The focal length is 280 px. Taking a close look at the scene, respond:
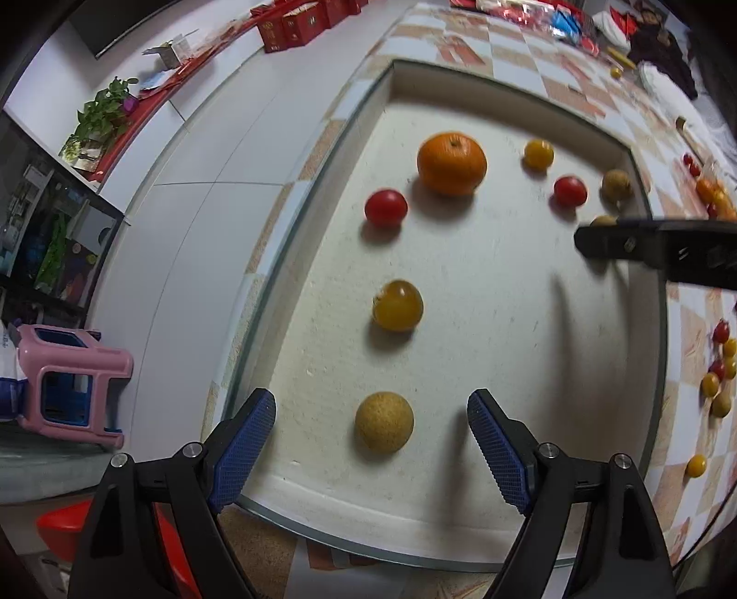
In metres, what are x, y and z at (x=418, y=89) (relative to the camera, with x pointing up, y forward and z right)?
(0.178, 0.171, 0.038)

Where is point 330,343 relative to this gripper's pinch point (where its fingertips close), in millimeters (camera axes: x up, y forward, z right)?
(21, 4, -19)

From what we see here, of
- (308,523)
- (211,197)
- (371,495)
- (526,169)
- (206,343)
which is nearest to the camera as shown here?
(308,523)

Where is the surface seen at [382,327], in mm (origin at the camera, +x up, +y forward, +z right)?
(-6, 122, 5)

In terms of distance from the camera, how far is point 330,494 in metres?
0.12

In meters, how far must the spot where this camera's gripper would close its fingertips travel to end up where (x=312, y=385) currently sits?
0.03

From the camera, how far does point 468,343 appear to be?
0.13 meters

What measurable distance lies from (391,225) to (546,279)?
91 millimetres

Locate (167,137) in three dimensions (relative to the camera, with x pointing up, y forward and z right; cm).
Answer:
(84.4, 89.1, -97.0)

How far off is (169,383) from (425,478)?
910 millimetres

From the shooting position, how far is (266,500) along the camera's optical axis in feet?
0.32

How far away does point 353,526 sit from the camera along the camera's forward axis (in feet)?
0.33

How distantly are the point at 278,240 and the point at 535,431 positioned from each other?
173 mm

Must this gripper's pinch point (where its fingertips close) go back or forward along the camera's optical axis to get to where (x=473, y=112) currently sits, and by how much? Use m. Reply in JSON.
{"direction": "forward", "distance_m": 0.040}

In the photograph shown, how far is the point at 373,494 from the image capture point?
0.382 ft

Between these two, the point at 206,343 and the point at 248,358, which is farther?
the point at 206,343

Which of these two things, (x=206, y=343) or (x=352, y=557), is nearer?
(x=352, y=557)

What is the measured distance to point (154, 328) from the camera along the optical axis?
0.77m

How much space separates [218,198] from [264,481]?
3.387ft

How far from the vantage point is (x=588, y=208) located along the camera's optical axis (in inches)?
5.79

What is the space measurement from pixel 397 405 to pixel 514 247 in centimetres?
10.6

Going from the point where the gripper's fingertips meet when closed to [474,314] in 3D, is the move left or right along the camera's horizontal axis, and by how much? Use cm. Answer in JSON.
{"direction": "right", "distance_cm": 5.1}

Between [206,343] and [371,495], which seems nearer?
[371,495]

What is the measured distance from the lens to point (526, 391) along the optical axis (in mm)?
123

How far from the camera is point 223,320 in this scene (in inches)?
29.74

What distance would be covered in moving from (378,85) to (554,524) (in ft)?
0.76

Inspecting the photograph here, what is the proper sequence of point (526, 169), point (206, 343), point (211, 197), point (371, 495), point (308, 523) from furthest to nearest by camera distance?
1. point (211, 197)
2. point (206, 343)
3. point (526, 169)
4. point (371, 495)
5. point (308, 523)
